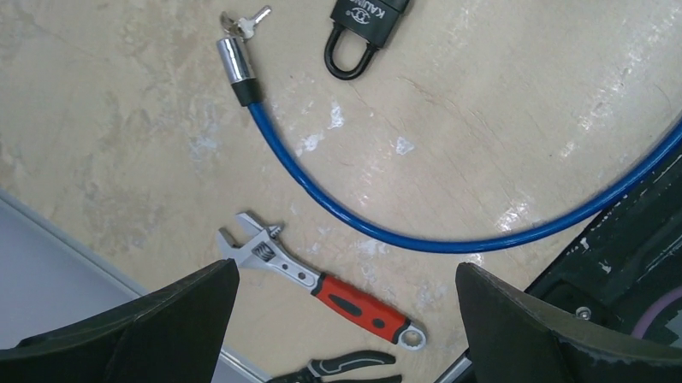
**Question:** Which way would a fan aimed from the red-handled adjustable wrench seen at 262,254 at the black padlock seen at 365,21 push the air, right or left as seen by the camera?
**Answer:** Right.

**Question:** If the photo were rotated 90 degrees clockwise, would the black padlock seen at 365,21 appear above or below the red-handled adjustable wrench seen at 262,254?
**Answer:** Below.

